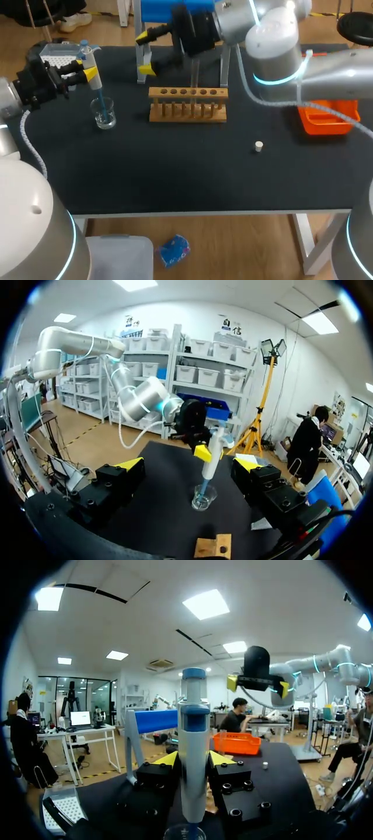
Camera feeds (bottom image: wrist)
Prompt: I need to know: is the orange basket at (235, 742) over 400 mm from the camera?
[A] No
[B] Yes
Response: B

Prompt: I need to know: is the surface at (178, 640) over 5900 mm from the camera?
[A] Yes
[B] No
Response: B

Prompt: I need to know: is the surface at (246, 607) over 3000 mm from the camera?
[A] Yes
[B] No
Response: B

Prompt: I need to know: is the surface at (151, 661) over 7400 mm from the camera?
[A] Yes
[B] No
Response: B

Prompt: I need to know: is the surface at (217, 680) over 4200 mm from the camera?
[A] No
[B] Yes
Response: B

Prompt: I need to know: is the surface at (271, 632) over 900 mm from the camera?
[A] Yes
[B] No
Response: A

